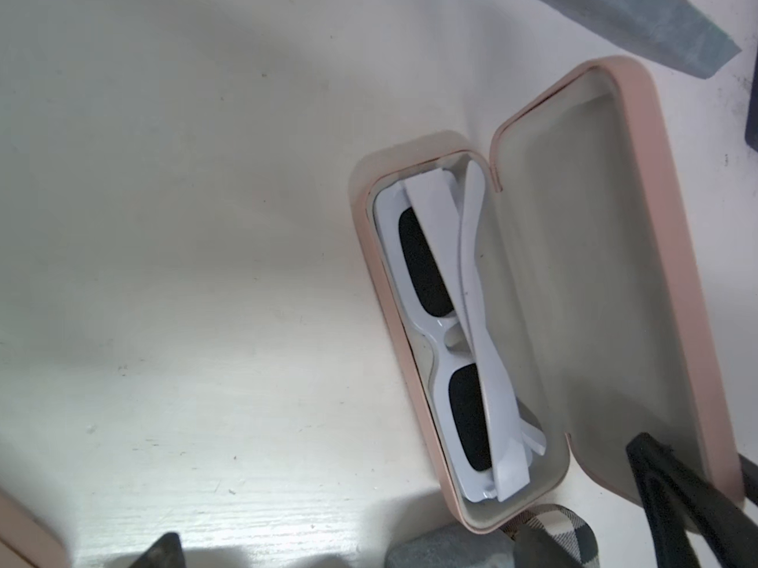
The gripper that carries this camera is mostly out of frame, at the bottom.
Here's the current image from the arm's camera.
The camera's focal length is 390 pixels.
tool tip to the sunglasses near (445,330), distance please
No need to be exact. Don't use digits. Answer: twelve centimetres
